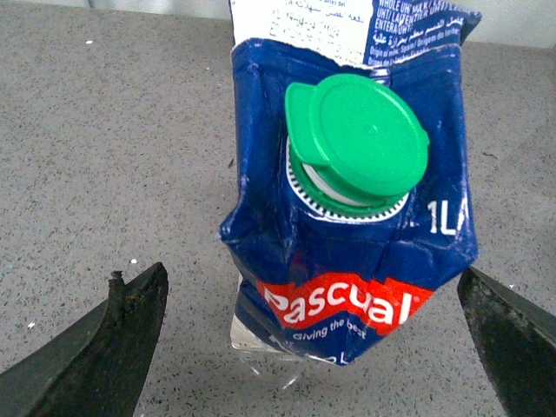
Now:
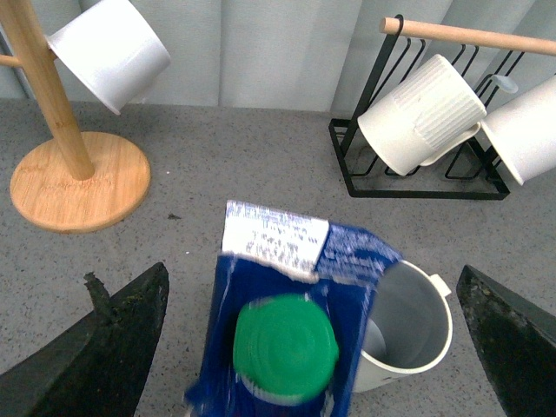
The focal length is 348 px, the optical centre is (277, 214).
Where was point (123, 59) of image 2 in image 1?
out of view
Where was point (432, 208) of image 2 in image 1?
out of view
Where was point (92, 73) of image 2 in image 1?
out of view
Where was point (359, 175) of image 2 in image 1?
out of view
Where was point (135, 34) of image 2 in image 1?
out of view
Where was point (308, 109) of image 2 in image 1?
[529, 45]
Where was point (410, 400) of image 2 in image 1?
out of view
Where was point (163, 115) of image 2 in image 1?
hidden
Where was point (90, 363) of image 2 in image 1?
on the gripper
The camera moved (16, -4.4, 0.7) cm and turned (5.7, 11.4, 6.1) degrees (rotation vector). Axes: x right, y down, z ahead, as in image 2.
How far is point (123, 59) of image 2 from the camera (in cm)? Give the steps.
Same point in image 1: out of view, so can't triangulate
Estimated depth ≈ 26.2 cm
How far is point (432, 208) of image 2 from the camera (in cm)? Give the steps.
Same point in image 1: out of view, so can't triangulate
Estimated depth ≈ 43.2 cm
